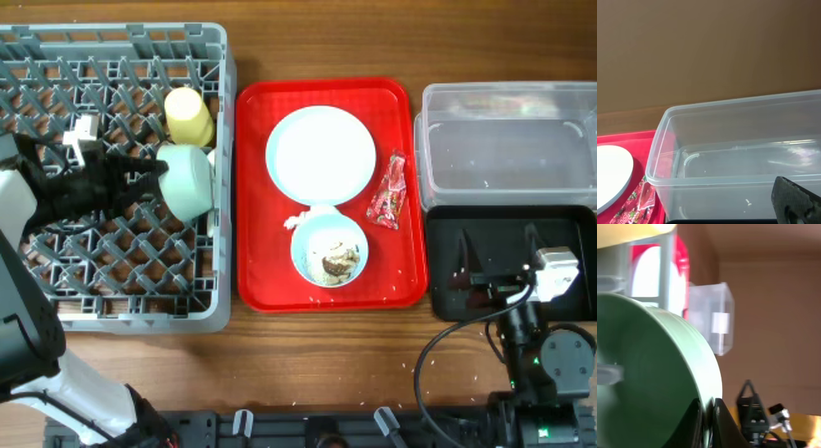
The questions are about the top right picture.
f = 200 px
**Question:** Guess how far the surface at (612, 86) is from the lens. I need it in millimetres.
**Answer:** 582 millimetres

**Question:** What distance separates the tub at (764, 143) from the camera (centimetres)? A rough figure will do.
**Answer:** 40 centimetres

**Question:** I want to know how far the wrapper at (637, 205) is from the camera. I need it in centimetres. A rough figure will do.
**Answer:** 28 centimetres

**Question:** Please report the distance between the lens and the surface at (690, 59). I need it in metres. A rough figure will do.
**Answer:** 0.56 metres

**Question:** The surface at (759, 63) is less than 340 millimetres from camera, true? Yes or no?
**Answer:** no

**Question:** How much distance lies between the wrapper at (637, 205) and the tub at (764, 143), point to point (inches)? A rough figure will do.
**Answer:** 10 inches

